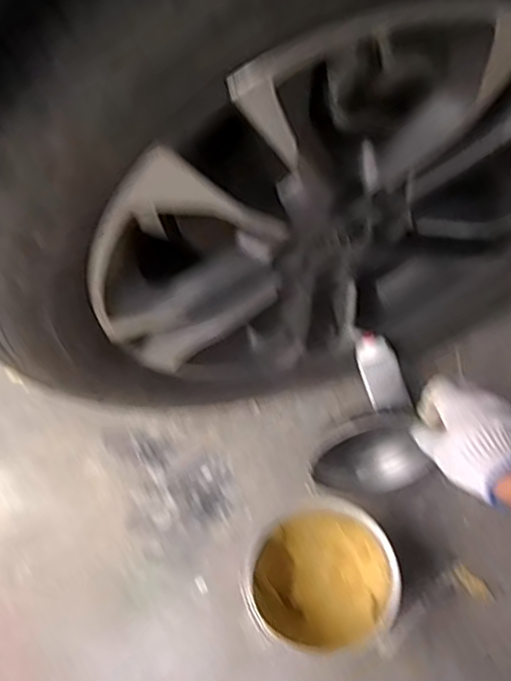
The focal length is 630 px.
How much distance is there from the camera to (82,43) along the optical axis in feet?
1.029

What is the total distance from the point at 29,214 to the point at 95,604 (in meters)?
0.552

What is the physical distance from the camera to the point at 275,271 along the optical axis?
1.885 feet

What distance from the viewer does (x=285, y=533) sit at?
742 mm

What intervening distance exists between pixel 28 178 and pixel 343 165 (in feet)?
0.791

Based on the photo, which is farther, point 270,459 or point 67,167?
point 270,459

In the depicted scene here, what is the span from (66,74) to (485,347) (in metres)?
0.645

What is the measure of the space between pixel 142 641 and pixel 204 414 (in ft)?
0.954

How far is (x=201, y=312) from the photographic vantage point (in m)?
0.566

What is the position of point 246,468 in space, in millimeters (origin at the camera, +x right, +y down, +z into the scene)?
(-11, 166, 799)

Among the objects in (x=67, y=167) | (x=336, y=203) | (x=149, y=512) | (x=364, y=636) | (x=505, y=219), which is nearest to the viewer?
(x=67, y=167)

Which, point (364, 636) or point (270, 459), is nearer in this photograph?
point (364, 636)

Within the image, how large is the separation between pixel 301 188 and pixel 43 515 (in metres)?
0.555

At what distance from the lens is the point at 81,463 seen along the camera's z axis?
822 mm

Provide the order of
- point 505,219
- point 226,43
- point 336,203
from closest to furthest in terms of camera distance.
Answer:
point 226,43 < point 336,203 < point 505,219

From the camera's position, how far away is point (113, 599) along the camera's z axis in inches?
29.67

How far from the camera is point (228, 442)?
0.815 meters

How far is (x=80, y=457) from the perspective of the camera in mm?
825

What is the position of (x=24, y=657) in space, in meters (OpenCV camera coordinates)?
(-0.281, 0.384, 0.730)

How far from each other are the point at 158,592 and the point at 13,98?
1.972 ft

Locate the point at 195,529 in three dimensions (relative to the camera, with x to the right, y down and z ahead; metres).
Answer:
(-0.076, 0.240, 0.779)

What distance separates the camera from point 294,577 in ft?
2.362

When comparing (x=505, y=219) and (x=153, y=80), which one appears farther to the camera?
(x=505, y=219)
